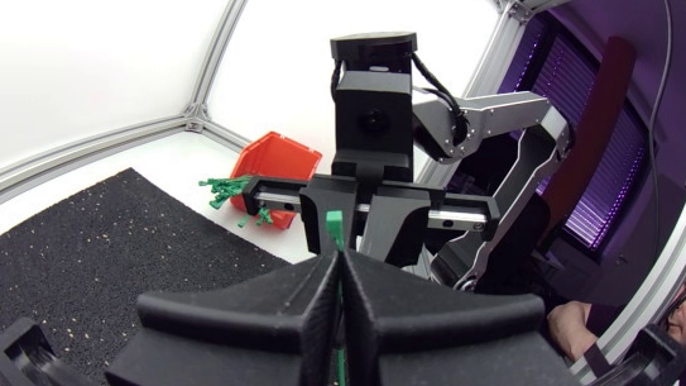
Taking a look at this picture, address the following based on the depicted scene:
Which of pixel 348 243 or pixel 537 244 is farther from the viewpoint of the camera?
pixel 537 244

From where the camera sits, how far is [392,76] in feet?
0.506

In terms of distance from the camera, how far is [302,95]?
0.752m

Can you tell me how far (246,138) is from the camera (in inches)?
31.89

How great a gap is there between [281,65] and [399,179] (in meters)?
0.687

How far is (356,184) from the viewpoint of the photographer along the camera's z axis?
6.52 inches

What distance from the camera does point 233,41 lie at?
70.8 centimetres

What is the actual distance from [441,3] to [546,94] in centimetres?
214.3

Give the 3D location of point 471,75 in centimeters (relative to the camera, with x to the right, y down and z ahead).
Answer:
(35.4, -31.7, 68.0)

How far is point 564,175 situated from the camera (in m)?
1.773

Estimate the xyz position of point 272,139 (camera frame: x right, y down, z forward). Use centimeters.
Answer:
(-17.2, -12.8, 67.2)

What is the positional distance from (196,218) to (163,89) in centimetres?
40.9

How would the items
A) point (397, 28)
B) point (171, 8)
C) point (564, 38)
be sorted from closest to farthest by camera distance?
1. point (171, 8)
2. point (397, 28)
3. point (564, 38)

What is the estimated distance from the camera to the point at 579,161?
167.7cm

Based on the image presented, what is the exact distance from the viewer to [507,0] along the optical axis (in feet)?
1.824

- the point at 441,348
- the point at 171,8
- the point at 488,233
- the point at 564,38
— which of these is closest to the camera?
the point at 441,348

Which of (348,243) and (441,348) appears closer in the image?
(441,348)

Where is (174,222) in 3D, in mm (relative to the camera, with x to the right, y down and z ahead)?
(-275, 51, 412)

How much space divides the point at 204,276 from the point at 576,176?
2.447 m

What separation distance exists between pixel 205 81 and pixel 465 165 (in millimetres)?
1681

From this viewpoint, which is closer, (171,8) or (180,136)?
(171,8)

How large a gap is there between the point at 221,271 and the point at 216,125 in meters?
0.554

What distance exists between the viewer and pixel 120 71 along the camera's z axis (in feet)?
1.389
